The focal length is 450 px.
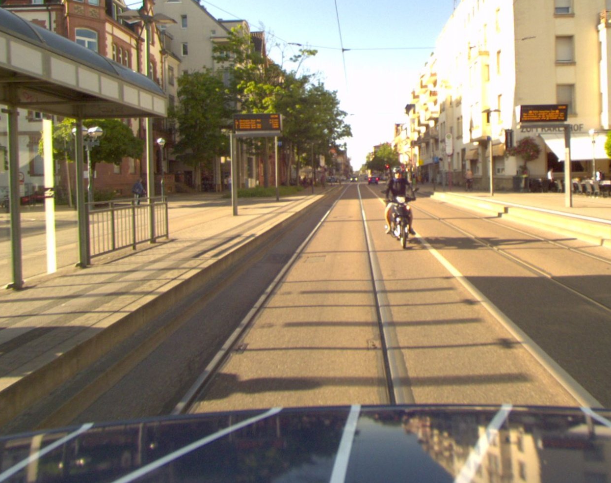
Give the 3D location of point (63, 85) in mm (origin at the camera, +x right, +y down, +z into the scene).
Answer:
(-2338, -1546, 4520)

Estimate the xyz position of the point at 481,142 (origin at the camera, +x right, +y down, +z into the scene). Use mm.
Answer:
(15372, -8500, 36407)

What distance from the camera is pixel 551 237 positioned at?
10.2 meters

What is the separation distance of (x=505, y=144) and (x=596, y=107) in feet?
20.6

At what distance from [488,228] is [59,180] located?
99.8 feet

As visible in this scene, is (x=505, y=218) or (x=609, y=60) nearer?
(x=505, y=218)

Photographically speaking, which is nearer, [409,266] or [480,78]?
[409,266]

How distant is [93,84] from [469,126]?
40.9m

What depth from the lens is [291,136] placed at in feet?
129

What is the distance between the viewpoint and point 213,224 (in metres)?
14.2

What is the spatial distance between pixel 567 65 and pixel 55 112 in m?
30.9

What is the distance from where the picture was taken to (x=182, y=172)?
4784cm

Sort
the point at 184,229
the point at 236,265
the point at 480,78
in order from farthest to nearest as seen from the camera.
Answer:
the point at 480,78
the point at 184,229
the point at 236,265

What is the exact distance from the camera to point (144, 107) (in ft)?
20.3

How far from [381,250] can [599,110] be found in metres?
26.6

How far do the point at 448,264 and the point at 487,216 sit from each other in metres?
8.61

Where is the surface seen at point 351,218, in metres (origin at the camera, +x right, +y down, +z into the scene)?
(1.85, -0.91, 16.93)

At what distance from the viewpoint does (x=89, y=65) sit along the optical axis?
210 inches

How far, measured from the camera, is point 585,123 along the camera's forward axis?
27.4 meters

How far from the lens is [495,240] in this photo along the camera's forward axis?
1018 centimetres

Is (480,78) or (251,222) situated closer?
(251,222)

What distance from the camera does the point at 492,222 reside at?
13.8m

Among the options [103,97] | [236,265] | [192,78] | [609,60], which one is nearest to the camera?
[103,97]
